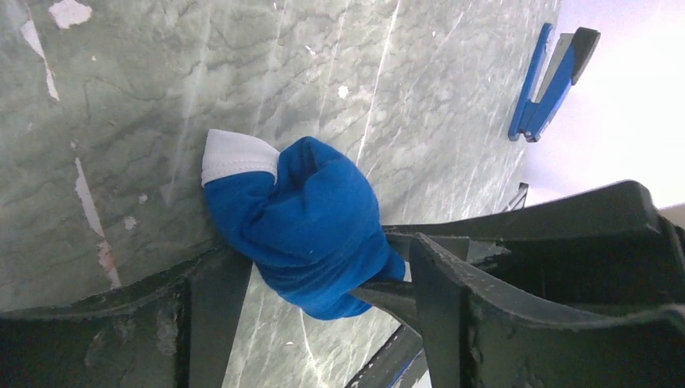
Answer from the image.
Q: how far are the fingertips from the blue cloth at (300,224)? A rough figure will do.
About 4 centimetres.
